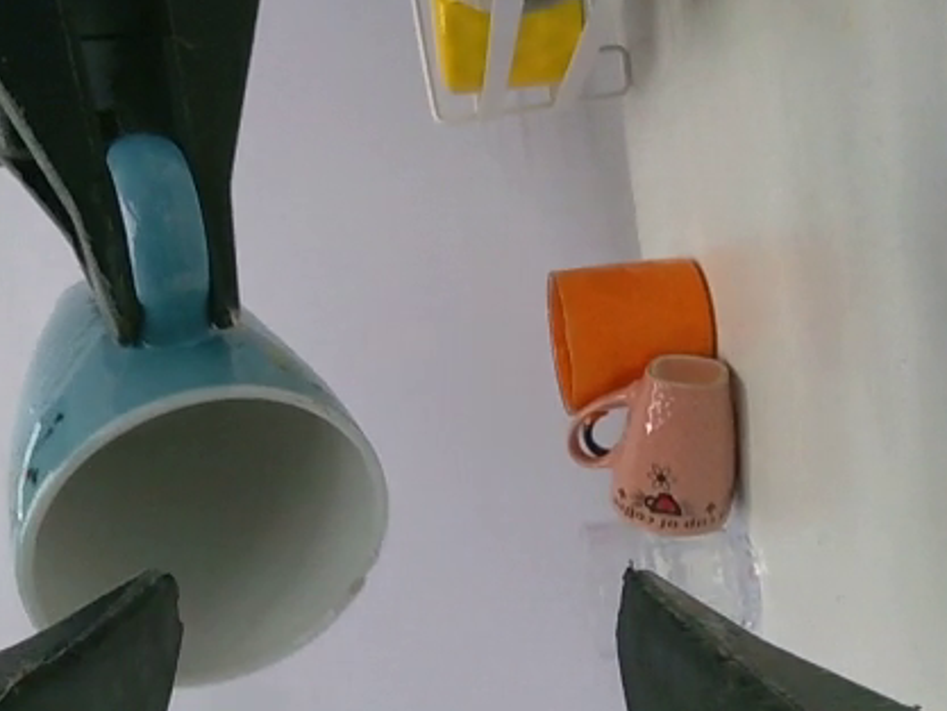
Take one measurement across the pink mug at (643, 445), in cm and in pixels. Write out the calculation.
Actual span ≈ 10.0 cm
Edges: (568, 445), (734, 445)
Apparent span = 734 - 568 = 166 px
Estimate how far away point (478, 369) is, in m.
0.72
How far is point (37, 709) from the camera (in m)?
0.09
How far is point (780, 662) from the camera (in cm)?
10.1
